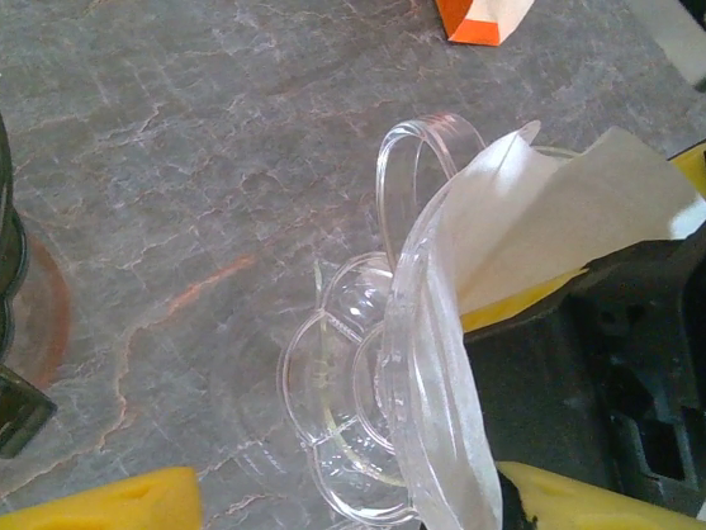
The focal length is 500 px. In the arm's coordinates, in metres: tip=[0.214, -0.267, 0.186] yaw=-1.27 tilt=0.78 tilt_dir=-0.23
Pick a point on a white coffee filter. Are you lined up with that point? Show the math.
White coffee filter: at (557, 216)
Going straight down, the gripper lands at: (190, 442)
Error right in the image ≈ 0.054 m
Error up in the image ≈ 0.060 m
Image right, in the arm's axes = (cos(yaw), sin(yaw)) = (cos(-1.27), sin(-1.27)) = (0.296, -0.955)
Image up, in the arm's axes = (-sin(yaw), cos(yaw)) = (0.955, 0.296)
Move = error right × image right + error up × image up = 0.054 × (0.296, -0.955) + 0.060 × (0.955, 0.296) = (0.073, -0.034) m
New position = tip + move = (0.214, -0.267) + (0.073, -0.034) = (0.287, -0.301) m
Distance to move = √(0.073² + (-0.034)²) = 0.081 m
Lined up (within 0.02 m)? 0.081 ≥ 0.02, so no
